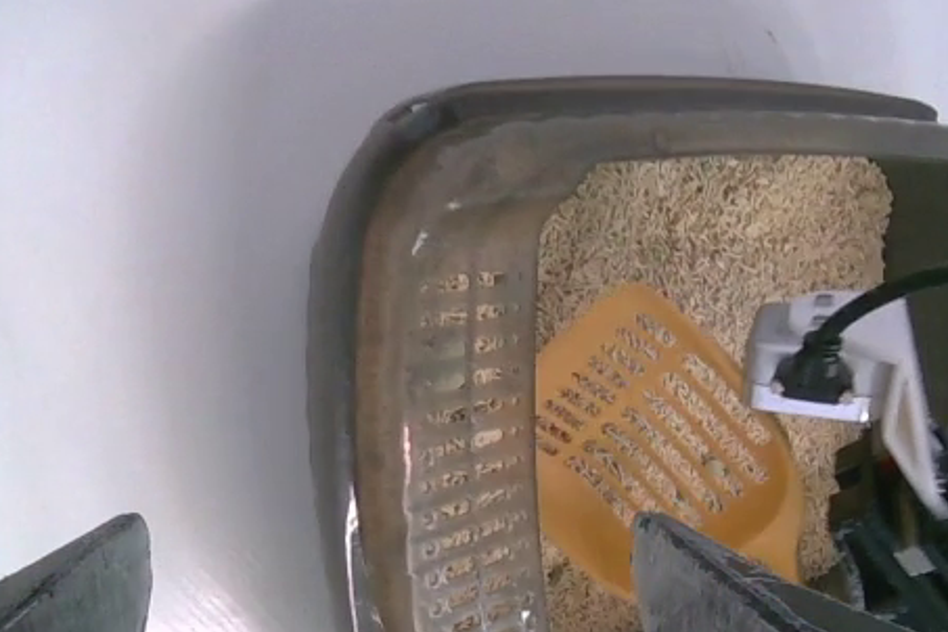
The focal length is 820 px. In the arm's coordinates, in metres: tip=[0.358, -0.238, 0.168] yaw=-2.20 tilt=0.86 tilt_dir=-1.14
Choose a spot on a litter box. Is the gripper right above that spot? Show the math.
Litter box: pixel (421, 337)
Going straight down, the gripper lands at: (174, 429)
Error right in the image ≈ 0.055 m
Error up in the image ≈ 0.033 m
Image right, in the arm's axes = (cos(yaw), sin(yaw)) = (cos(-2.20), sin(-2.20)) = (-0.589, -0.808)
Image up, in the arm's axes = (-sin(yaw), cos(yaw)) = (0.808, -0.589)
Move = error right × image right + error up × image up = 0.055 × (-0.589, -0.808) + 0.033 × (0.808, -0.589) = (-0.006, -0.064) m
Target = tip + move = (0.358, -0.238) + (-0.006, -0.064) = (0.352, -0.302) m
Distance to move = √((-0.006)² + (-0.064)²) = 0.064 m
Lined up (within 0.02 m)? 0.064 ≥ 0.02, so no
